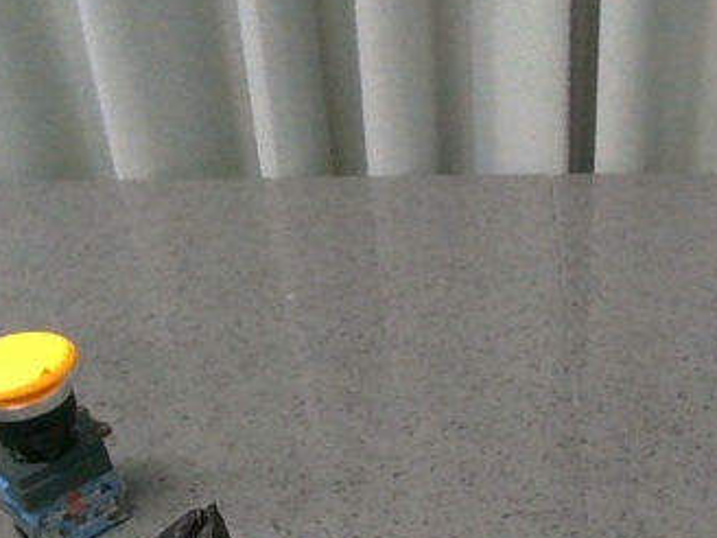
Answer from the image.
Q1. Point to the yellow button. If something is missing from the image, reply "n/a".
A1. (x=36, y=436)

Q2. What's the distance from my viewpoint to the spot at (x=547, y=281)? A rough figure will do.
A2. about 49 cm

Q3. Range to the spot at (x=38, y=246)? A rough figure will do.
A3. about 59 cm

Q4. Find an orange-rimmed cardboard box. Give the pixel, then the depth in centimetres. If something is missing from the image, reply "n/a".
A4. n/a

